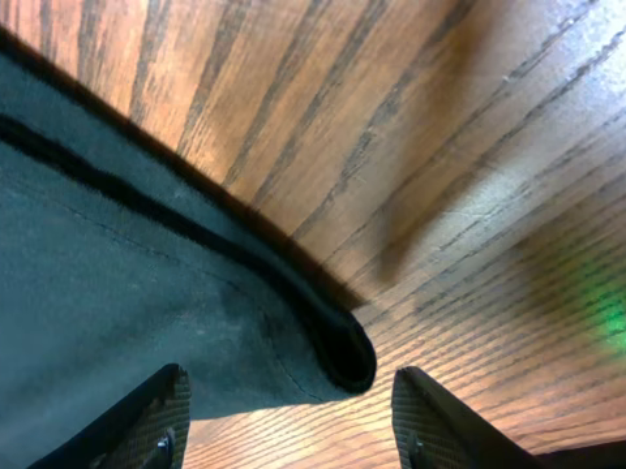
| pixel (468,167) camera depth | 7.9cm. |
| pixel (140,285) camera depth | 12.3cm. |
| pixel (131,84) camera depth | 7.8cm. |
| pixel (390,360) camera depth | 13.4cm. |
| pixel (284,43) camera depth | 6.8cm. |
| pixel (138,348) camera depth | 15.0cm. |
